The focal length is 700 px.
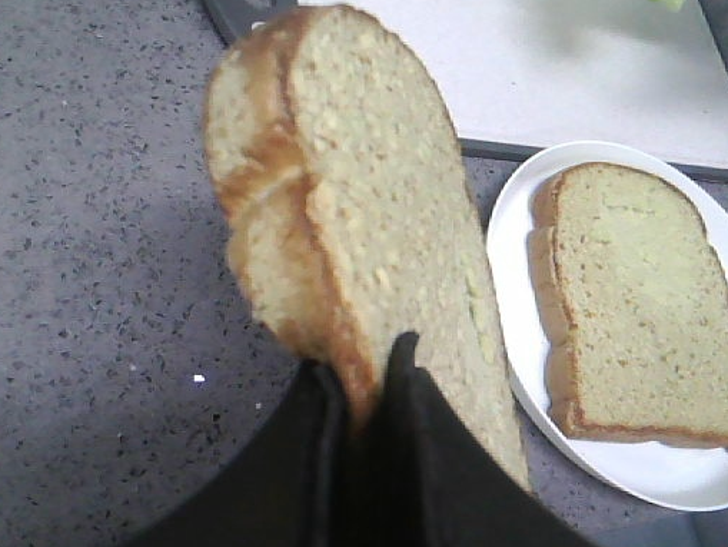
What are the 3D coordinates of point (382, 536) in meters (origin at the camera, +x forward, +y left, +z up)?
(0.102, -0.003, -0.038)

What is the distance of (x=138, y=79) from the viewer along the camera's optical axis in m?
0.300

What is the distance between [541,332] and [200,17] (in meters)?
0.215

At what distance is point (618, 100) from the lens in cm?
41.6

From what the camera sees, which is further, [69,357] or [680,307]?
[680,307]

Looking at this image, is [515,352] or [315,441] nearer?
[315,441]

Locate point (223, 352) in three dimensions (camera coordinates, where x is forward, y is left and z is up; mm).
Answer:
(267, 53, -30)

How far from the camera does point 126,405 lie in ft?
0.809

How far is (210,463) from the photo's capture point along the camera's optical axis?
250mm

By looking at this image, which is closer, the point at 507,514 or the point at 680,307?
the point at 507,514

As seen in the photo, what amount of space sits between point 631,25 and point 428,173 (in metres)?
0.368

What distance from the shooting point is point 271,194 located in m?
0.114

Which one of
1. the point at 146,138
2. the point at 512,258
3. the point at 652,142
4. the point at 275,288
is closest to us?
the point at 275,288

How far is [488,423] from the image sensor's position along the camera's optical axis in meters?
0.153

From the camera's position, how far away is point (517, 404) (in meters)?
0.307

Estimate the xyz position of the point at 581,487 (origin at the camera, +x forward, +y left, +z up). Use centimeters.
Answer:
(30.4, -9.3, -9.1)

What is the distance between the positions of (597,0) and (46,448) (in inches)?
16.01

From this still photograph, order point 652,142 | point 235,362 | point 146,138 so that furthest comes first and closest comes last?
point 652,142
point 146,138
point 235,362

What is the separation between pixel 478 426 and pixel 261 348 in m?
0.142

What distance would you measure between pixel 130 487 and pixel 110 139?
0.135m

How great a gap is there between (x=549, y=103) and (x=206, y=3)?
0.630 feet

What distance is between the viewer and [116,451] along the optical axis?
0.240 meters

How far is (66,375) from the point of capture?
24.3 centimetres
